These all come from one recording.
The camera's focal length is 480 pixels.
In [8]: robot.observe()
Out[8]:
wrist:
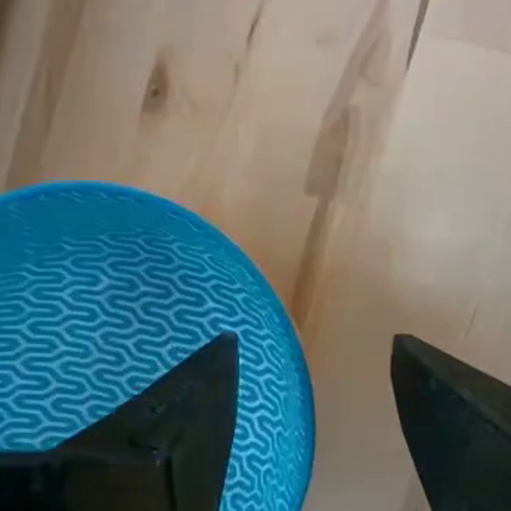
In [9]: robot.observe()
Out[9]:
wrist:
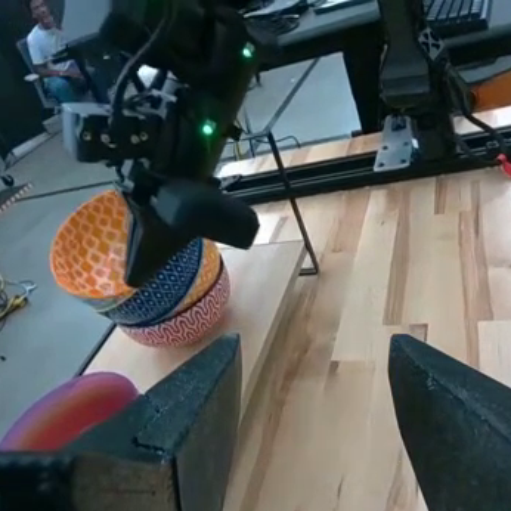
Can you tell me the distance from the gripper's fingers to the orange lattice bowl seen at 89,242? 35.7 centimetres
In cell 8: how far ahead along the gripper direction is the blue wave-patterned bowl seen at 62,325 3.2 centimetres
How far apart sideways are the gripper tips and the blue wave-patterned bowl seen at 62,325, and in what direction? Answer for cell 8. 7.4 centimetres to the left
